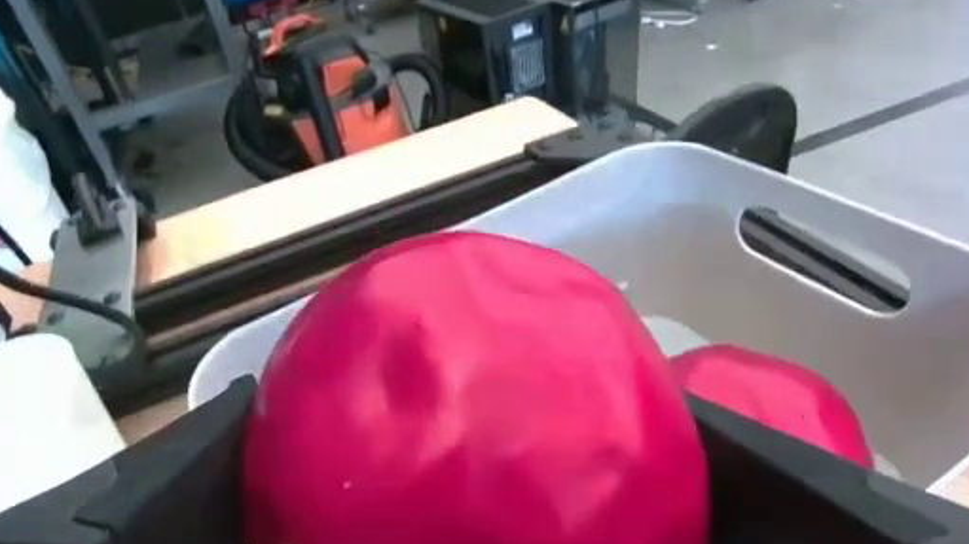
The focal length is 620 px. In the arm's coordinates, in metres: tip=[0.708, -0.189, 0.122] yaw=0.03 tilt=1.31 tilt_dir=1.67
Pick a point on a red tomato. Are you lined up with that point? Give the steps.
Red tomato: at (478, 482)
Going straight down, the gripper lands at: (472, 407)
Offset right in the image ≈ 0.002 m
Offset up in the image ≈ -0.033 m
Image right, in the arm's axes = (cos(yaw), sin(yaw)) = (cos(0.03), sin(0.03)) = (1.000, 0.030)
Image up, in the arm's axes = (-sin(yaw), cos(yaw)) = (-0.030, 1.000)
Move = offset right × image right + offset up × image up = 0.002 × (1.000, 0.030) + (-0.033) × (-0.030, 1.000) = (0.003, -0.033) m
Target = tip + move = (0.708, -0.189) + (0.003, -0.033) = (0.711, -0.222) m
Length of the move = √(0.003² + (-0.033)²) = 0.033 m
Lined up (within 0.02 m)? 0.033 ≥ 0.02, so no
